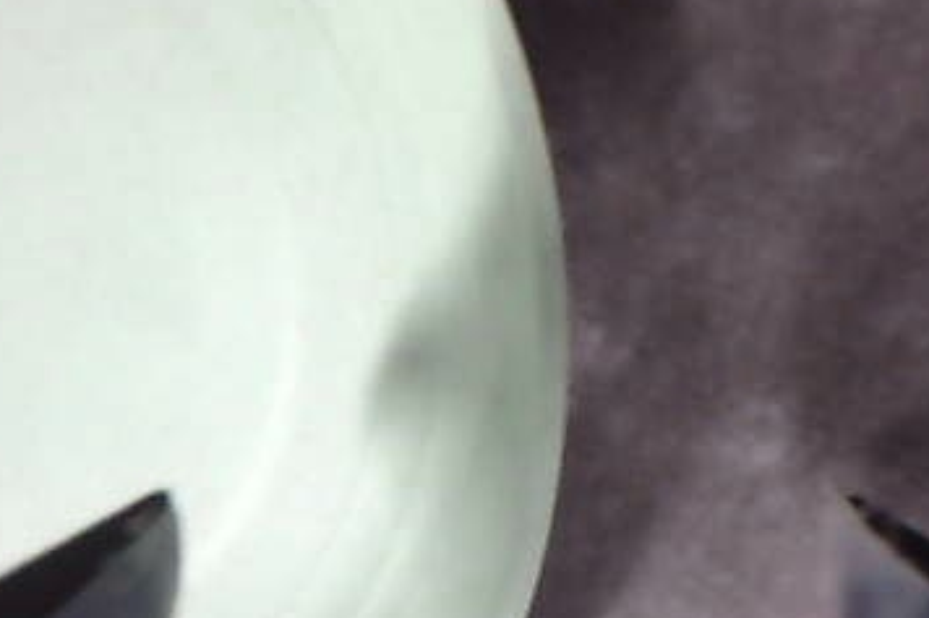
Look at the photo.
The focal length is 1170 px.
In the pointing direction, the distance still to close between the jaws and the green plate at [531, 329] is 0.014 m.
